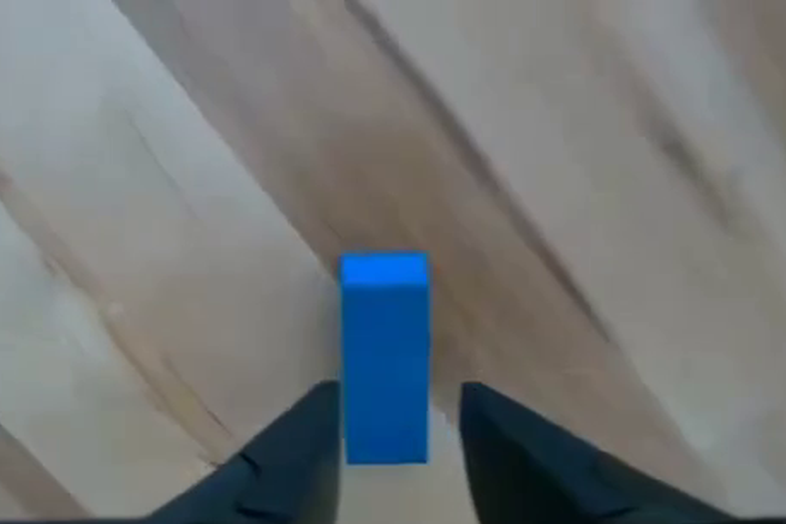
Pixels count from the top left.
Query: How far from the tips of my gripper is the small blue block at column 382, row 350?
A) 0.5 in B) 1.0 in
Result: A) 0.5 in
